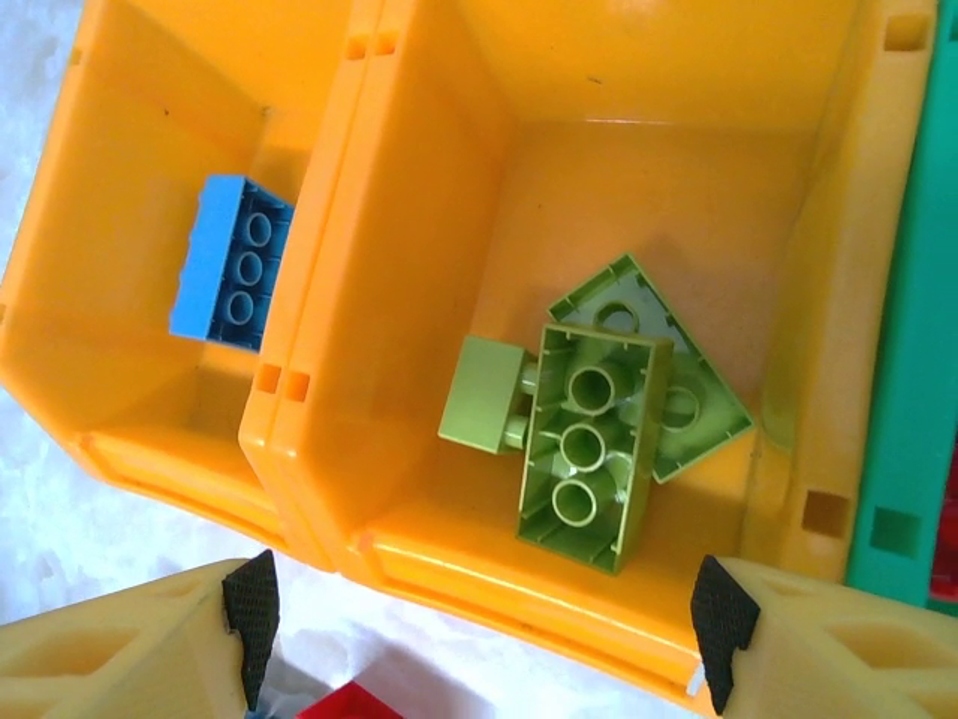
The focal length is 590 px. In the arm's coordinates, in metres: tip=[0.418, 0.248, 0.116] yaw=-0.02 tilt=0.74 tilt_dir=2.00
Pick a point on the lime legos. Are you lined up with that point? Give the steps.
Lime legos: pixel (592, 450)
Going straight down, the gripper lands at: (582, 545)
Offset right in the image ≈ 0.004 m
Offset up in the image ≈ 0.025 m
Image right, in the arm's axes = (cos(yaw), sin(yaw)) = (cos(-0.02), sin(-0.02)) = (1.000, -0.020)
Image up, in the arm's axes = (-sin(yaw), cos(yaw)) = (0.020, 1.000)
Move = offset right × image right + offset up × image up = 0.004 × (1.000, -0.020) + 0.025 × (0.020, 1.000) = (0.005, 0.025) m
Goal = tip + move = (0.418, 0.248) + (0.005, 0.025) = (0.423, 0.273) m
Length of the move = √(0.005² + 0.025²) = 0.025 m
Lined up (within 0.02 m)? 0.025 ≥ 0.02, so no
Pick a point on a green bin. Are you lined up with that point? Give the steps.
Green bin: pixel (898, 435)
Going straight down, the gripper lands at: (582, 545)
Offset right in the image ≈ 0.065 m
Offset up in the image ≈ 0.023 m
Image right, in the arm's axes = (cos(yaw), sin(yaw)) = (cos(-0.02), sin(-0.02)) = (1.000, -0.020)
Image up, in the arm's axes = (-sin(yaw), cos(yaw)) = (0.020, 1.000)
Move = offset right × image right + offset up × image up = 0.065 × (1.000, -0.020) + 0.023 × (0.020, 1.000) = (0.065, 0.022) m
Goal = tip + move = (0.418, 0.248) + (0.065, 0.022) = (0.483, 0.270) m
Length of the move = √(0.065² + 0.022²) = 0.069 m
Lined up (within 0.02 m)? 0.069 ≥ 0.02, so no
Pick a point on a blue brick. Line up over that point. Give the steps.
Blue brick: pixel (232, 277)
Going straight down, the gripper lands at: (582, 545)
Offset right in the image ≈ -0.131 m
Offset up in the image ≈ 0.095 m
Image right, in the arm's axes = (cos(yaw), sin(yaw)) = (cos(-0.02), sin(-0.02)) = (1.000, -0.020)
Image up, in the arm's axes = (-sin(yaw), cos(yaw)) = (0.020, 1.000)
Move = offset right × image right + offset up × image up = -0.131 × (1.000, -0.020) + 0.095 × (0.020, 1.000) = (-0.129, 0.098) m
Goal = tip + move = (0.418, 0.248) + (-0.129, 0.098) = (0.289, 0.346) m
Length of the move = √((-0.129)² + 0.098²) = 0.162 m
Already lined up (within 0.02 m)? 0.162 ≥ 0.02, so no
